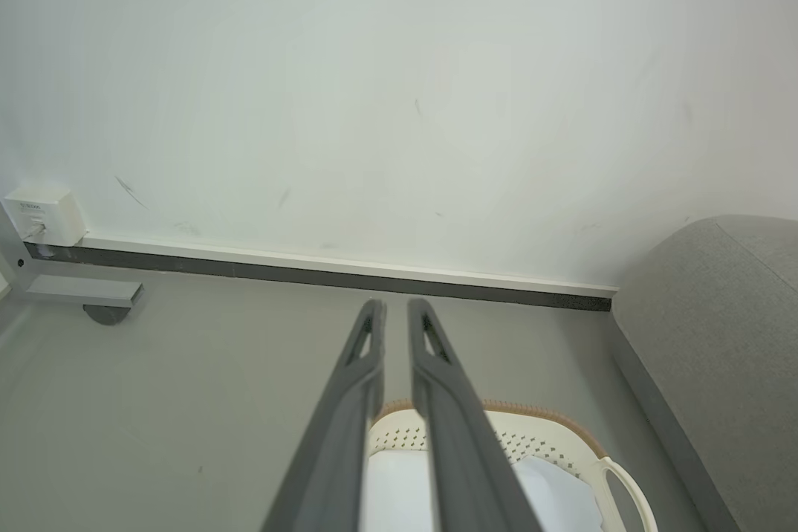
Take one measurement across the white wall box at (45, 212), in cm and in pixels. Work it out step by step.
Real span ~ 11.0 cm
Endpoints: (33, 183), (59, 245)
Span in the image = sqrt((59 - 33)**2 + (245 - 183)**2) = 67 px
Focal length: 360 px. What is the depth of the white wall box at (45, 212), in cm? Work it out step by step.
Distance from the camera = focal length * real span / span in the image = 360 * 11.0 / 67 = 59.1 cm
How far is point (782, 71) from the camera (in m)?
0.511
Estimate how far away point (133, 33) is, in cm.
46.9
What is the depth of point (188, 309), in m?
0.660
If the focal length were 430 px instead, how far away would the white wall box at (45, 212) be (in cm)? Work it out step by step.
Distance from the camera = focal length * real span / span in the image = 430 * 11.0 / 67 = 70.6 cm
